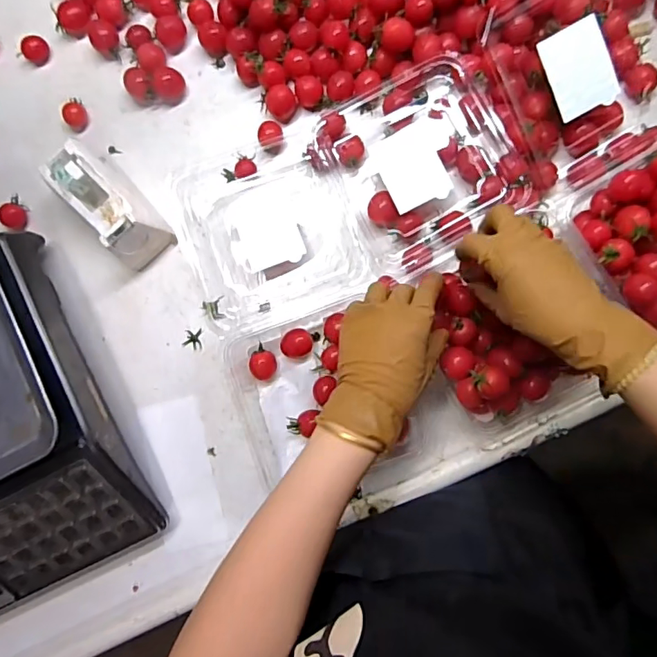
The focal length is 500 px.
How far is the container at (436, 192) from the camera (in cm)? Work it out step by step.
Edges: (360, 98), (545, 396)
True size ≈ 34.9 cm
Apparent size = √((545 - 360)² + (396 - 98)²) = 351 px
Distance = focal length · true size / apparent size = 500 · 34.9 / 351 = 49.7 cm
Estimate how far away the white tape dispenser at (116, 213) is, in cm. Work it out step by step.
Edges: (59, 150), (157, 257)
True size ≈ 15.6 cm
Apparent size = √((157 - 59)² + (257 - 150)²) = 145 px
Distance = focal length · true size / apparent size = 500 · 15.6 / 145 = 53.8 cm
